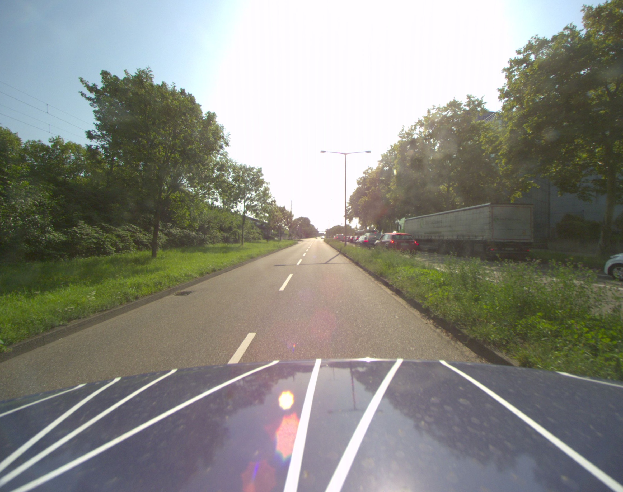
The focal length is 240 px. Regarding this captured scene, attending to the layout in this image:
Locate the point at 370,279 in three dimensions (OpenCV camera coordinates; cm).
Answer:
(216, 123, 870)

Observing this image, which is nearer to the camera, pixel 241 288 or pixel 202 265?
pixel 241 288

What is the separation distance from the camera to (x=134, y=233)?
1632 centimetres

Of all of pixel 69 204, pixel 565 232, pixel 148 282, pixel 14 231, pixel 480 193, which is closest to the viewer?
pixel 148 282

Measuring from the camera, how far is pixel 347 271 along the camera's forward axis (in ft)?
35.1

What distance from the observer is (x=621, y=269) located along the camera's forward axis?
785 cm

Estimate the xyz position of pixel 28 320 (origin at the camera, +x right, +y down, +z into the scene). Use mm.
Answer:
(-4751, 1255, 4251)

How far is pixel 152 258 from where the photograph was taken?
1258cm

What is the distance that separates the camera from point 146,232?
17414 millimetres

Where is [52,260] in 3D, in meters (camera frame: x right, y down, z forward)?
(-10.68, 0.60, 10.33)

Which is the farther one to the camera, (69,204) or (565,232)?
(565,232)

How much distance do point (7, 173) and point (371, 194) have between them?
40.1 metres

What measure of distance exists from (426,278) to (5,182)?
16.4 meters

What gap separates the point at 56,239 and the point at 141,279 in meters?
6.46

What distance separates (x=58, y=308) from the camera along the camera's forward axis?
4.88 meters

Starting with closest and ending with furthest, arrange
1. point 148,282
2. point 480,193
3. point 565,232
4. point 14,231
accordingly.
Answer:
point 148,282 < point 14,231 < point 480,193 < point 565,232

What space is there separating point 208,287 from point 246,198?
22.0m

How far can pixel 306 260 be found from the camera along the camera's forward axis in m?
16.2

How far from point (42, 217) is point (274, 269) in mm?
11351

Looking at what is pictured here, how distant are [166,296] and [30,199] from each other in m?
10.6

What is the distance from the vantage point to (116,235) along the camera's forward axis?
548 inches

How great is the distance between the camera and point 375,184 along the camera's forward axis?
4193 centimetres

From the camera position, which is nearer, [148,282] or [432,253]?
[148,282]
